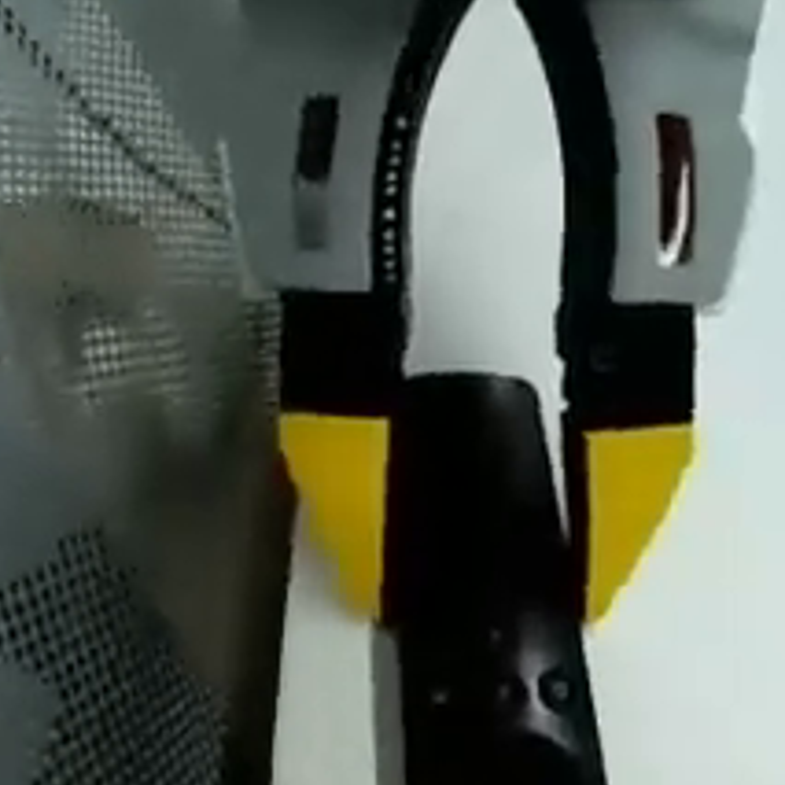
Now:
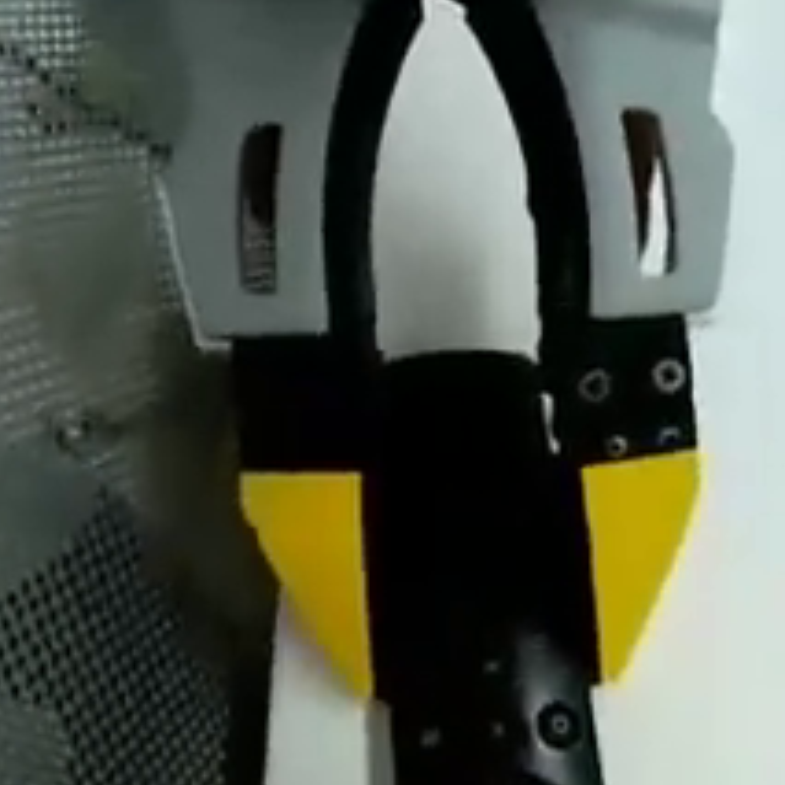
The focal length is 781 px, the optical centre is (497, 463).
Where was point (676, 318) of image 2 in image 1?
[686, 308]
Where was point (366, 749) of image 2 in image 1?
[391, 724]
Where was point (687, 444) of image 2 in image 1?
[684, 418]
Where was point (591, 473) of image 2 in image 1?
[595, 437]
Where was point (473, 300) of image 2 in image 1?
[476, 331]
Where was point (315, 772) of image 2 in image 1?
[339, 746]
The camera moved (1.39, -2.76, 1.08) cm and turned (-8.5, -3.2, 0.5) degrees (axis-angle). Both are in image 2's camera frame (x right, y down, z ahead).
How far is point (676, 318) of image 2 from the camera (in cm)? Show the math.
Same point in image 1: (686, 308)
Lens distortion: small
Corrected for the turn = (686, 308) rotated by (8.5, 3.2, -0.5) degrees = (740, 177)
Parallax in y = 177 - 318 = -141 px
Pixels from centre = 177 - 463 = -286 px
Depth = (focal length × move down - pixels from centre × move ahead) / parallax = (781 × (-2.76) - (-286) × 1.08) / (-141) = (-2155.56 - (-308.88)) / (-141) = -1846.68 / (-141) = 13.1 cm
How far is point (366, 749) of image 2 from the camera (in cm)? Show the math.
Same point in image 1: (391, 724)
Lens distortion: too large to triangulate
Depth ≈ 15.0 cm
